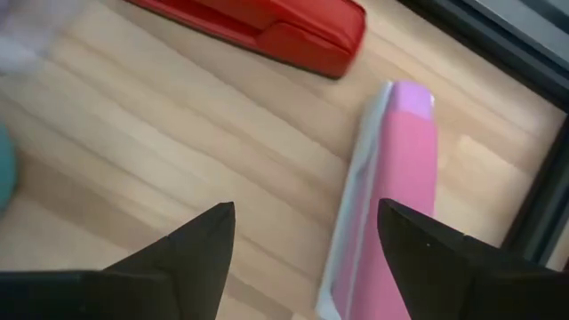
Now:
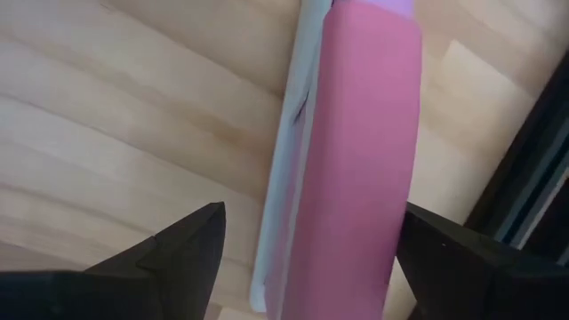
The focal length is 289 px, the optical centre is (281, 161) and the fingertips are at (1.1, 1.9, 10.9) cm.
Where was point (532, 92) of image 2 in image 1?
[529, 172]
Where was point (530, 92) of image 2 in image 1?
[527, 173]
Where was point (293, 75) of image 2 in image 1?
[358, 149]
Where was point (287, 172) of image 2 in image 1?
[351, 208]
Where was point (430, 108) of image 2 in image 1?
[452, 178]
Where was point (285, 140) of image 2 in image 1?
[352, 185]
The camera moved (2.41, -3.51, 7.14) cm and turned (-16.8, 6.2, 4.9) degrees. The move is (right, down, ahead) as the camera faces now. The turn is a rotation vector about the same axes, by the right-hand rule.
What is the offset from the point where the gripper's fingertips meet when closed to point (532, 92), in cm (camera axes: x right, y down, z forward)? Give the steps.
Match in image 1: (529, 172)
Lens distortion: small
Corrected for the turn = (529, 172) rotated by (16.8, -6.2, -4.9) degrees = (484, 69)
Parallax in x = 484 - 532 = -48 px
Pixels from centre = 484 - 281 = 203 px
Depth = (focal length * move right - pixels from centre * move ahead) / parallax = (289 * 2.41 - 203 * 7.14) / (-48) = (696.49 - 1449.42) / (-48) = -752.93 / (-48) = 15.7 cm
Right of the camera ~ 13.9 cm
Down from the camera ~ -3.8 cm
From the fingertips = (right, down, depth) - fingertips = (13.9, -3.8, 15.7) - (1.1, 1.9, 10.9) = (12.8, -5.7, 4.8) cm
Between the fingers? no
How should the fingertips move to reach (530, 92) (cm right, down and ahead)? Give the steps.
Match in image 1: (527, 173)
Lens distortion: small
Corrected for the turn = (527, 173) rotated by (16.8, -6.2, -4.9) degrees = (482, 70)
Parallax in x = 482 - 530 = -48 px
Pixels from centre = 482 - 281 = 201 px
Depth = (focal length * move right - pixels from centre * move ahead) / parallax = (289 * 2.41 - 201 * 7.14) / (-48) = (696.49 - 1435.14) / (-48) = -738.65 / (-48) = 15.4 cm
Right of the camera ~ 13.5 cm
Down from the camera ~ -3.7 cm
From the fingertips = (right, down, depth) - fingertips = (13.5, -3.7, 15.4) - (1.1, 1.9, 10.9) = (12.4, -5.6, 4.5) cm
Between the fingers? no
